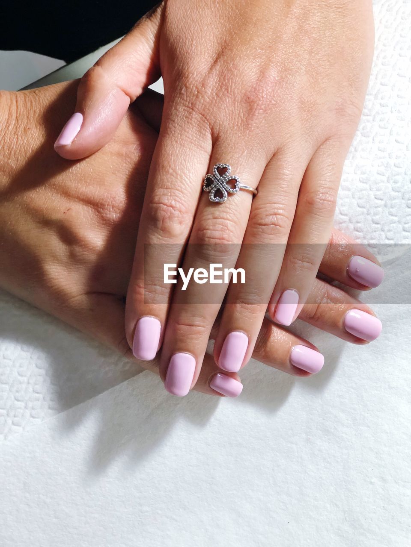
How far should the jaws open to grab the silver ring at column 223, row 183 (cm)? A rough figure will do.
2

